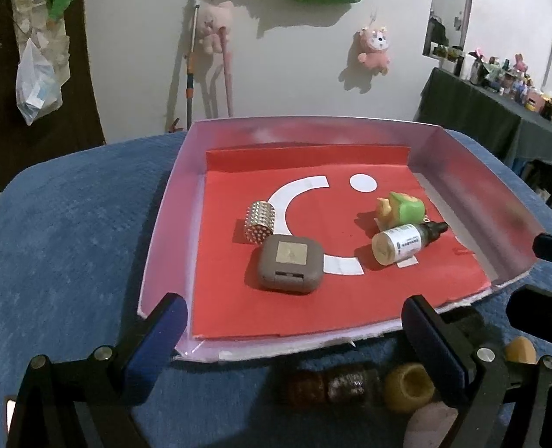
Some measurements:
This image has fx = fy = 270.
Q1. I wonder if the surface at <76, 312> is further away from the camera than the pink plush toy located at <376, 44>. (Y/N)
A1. N

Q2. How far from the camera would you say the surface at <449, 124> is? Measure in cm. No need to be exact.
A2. Approx. 110cm

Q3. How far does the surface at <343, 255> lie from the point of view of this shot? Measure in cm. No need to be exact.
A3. Approx. 23cm

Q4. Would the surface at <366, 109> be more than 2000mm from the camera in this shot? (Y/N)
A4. N

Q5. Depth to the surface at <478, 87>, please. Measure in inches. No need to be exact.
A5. Approx. 37in

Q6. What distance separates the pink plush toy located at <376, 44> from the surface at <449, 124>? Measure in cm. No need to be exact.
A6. Approx. 55cm

